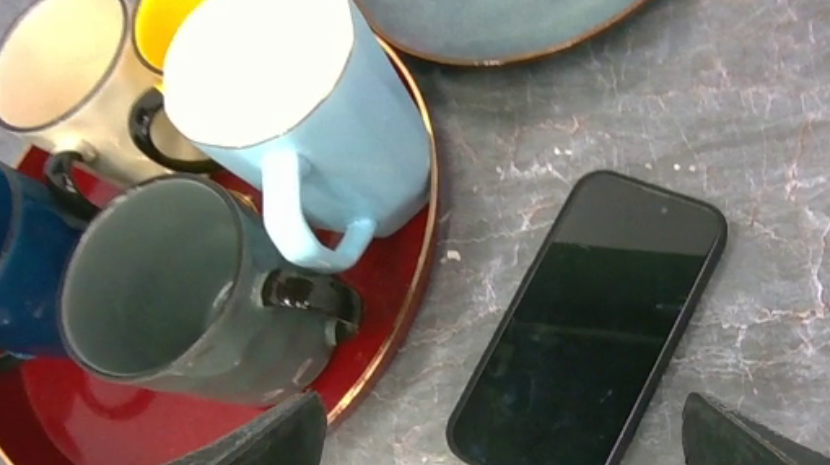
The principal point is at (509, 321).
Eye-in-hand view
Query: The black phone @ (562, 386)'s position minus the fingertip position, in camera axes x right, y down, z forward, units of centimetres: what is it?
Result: (2.5, 0.7, 12.8)
